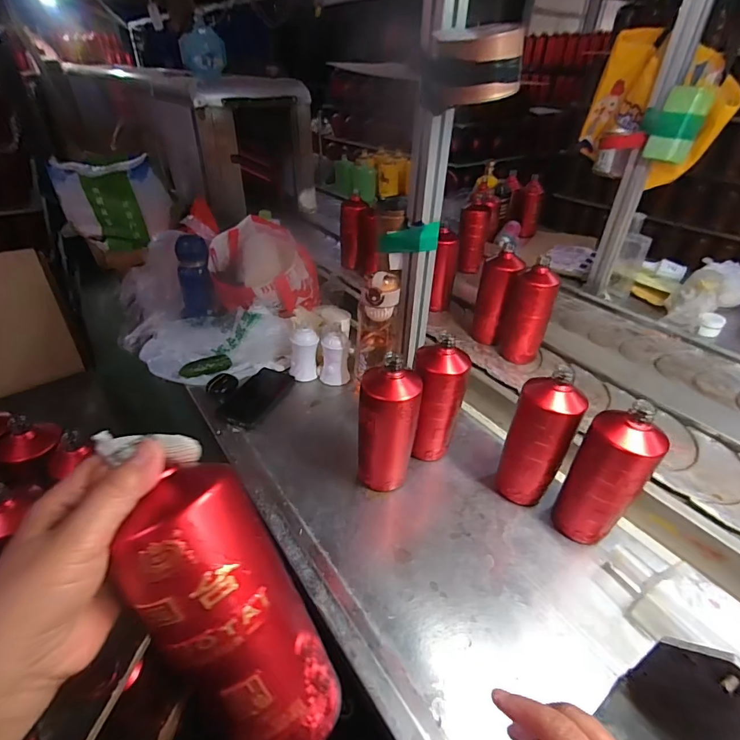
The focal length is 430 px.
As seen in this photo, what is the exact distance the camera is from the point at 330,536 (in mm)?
564

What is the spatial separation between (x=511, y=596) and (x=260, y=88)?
1.66 meters

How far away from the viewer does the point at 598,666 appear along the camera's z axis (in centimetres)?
45.2

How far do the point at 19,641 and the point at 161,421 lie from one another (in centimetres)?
183.4

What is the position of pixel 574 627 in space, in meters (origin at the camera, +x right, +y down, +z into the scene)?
(0.235, 0.298, 0.485)

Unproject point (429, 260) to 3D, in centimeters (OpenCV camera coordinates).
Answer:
(10.2, -18.7, 74.9)

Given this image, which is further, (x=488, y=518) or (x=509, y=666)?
(x=488, y=518)

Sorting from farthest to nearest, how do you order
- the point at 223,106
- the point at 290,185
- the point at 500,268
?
the point at 290,185
the point at 223,106
the point at 500,268

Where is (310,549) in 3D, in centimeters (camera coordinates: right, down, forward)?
(-7.7, 23.3, 54.0)

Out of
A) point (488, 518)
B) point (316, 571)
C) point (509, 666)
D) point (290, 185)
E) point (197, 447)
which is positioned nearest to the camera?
point (197, 447)

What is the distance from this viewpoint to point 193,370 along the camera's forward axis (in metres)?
0.83

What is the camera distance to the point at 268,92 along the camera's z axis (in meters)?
1.51

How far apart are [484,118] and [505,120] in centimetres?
11.3

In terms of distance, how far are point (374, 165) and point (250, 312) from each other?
5.089ft

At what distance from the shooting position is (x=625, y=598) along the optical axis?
20.40 inches

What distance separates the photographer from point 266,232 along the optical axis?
1.03 metres

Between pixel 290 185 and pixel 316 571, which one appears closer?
pixel 316 571

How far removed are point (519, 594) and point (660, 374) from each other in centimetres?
60.0

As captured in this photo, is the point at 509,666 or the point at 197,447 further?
the point at 509,666

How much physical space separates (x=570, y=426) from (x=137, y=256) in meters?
1.33

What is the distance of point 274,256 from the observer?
98.4 cm

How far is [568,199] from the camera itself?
216.4 cm

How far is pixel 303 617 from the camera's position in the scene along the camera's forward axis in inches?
10.36
